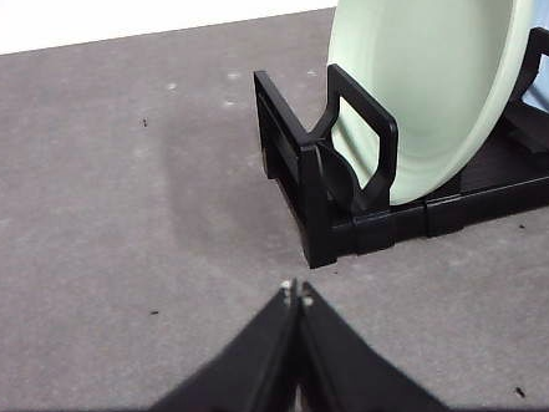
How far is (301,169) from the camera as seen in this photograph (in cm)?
29.7

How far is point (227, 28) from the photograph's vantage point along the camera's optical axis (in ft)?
2.370

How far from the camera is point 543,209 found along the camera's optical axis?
347 millimetres

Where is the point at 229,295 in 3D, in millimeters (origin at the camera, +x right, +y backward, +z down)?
(-25, -318, 50)

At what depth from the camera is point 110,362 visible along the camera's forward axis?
0.287m

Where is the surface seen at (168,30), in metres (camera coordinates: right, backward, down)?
(-0.138, -0.738, -0.230)

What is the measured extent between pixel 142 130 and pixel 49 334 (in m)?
0.234

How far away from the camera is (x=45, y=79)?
62.5 cm

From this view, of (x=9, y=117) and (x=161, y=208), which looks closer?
(x=161, y=208)

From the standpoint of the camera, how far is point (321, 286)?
31.6 cm

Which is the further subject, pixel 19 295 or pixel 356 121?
pixel 356 121

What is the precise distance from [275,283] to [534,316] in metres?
0.136

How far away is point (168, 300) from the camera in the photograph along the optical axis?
1.045 ft

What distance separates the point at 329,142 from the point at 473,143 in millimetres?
146

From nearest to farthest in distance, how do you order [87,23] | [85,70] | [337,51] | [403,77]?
1. [403,77]
2. [337,51]
3. [85,70]
4. [87,23]

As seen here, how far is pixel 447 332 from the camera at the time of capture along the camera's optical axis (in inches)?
10.93

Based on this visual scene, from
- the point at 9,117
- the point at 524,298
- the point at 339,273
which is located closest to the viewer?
the point at 524,298

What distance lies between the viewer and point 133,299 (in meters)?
0.322

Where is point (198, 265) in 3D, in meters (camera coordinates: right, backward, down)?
(-0.045, -0.341, 0.036)

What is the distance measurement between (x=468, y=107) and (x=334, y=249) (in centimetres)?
10.8

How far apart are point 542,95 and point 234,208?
25.1cm

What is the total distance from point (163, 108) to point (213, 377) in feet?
1.543
